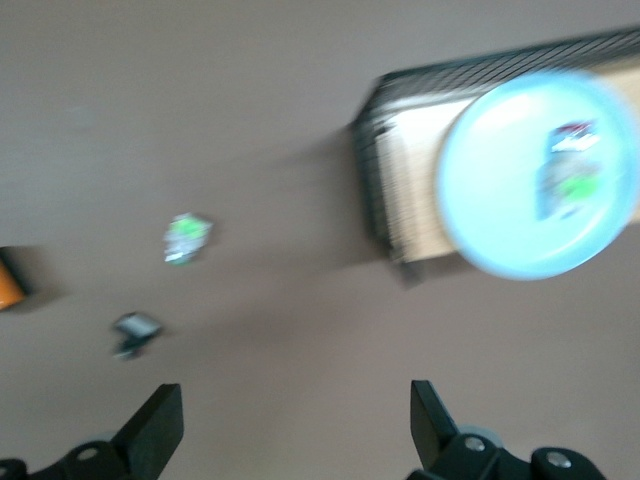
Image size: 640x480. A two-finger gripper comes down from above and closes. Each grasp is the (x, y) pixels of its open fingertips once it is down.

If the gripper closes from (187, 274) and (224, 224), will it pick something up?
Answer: No

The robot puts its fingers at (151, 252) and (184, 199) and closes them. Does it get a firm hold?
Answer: No

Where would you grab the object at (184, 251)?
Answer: [[168, 230], [208, 248]]

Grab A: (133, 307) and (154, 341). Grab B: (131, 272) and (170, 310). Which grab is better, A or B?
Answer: A

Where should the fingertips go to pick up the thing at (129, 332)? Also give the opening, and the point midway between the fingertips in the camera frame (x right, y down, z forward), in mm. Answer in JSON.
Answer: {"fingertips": [[114, 315], [164, 340]], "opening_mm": 78, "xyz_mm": [-263, 120, 553]}

